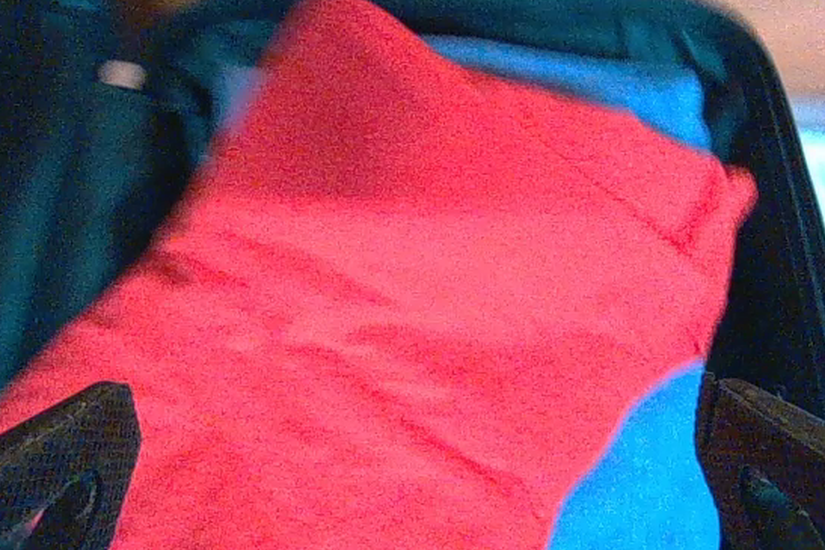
Where is the luggage @ (768, 149) left-right relative to the gripper fingers, and how far in meters?
right 0.168 meters

How far left/right must the TCP travel to sit in line with the red garment @ (421, 300) in meters?
right 0.003 meters

Camera-to-red garment @ (421, 300) range in meters?
roughly 0.252 meters

How much further along its pointing direction must the tool tip go to reach the level of the luggage @ (768, 149) in meters?
roughly 0.191 meters

